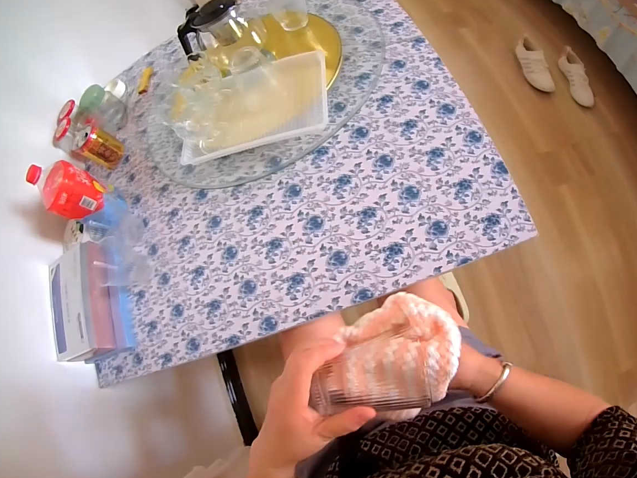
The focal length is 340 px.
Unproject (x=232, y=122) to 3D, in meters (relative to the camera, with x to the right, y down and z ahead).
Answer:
(-0.146, -0.192, 0.526)

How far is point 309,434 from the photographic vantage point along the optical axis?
0.244 m

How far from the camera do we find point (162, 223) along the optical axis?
1.808ft

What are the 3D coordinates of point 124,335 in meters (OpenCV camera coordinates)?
(-0.343, 0.155, 0.501)

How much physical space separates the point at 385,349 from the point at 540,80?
48.76 inches

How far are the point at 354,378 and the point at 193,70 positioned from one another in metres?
0.523

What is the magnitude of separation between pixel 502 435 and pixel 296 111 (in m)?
0.519

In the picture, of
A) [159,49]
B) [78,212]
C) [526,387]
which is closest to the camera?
[526,387]

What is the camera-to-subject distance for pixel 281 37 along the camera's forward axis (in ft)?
1.847

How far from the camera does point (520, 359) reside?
0.821 m

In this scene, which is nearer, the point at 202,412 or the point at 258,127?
the point at 258,127

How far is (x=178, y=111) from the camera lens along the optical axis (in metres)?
0.463

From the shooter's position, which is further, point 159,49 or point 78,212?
point 159,49

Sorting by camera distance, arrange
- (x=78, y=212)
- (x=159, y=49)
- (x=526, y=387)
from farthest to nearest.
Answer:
(x=159, y=49), (x=78, y=212), (x=526, y=387)

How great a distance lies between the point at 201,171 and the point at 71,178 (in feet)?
0.782

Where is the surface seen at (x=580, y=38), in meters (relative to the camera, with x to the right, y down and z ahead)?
(1.170, -1.009, 1.029)

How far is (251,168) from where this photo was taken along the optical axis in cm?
52.1

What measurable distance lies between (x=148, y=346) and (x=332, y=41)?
613 mm

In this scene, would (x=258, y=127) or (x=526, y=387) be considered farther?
(x=258, y=127)

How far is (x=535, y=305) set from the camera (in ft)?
2.773

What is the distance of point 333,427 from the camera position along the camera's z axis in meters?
0.243

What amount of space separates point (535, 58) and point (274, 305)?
1352mm

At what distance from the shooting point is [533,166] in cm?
95.0
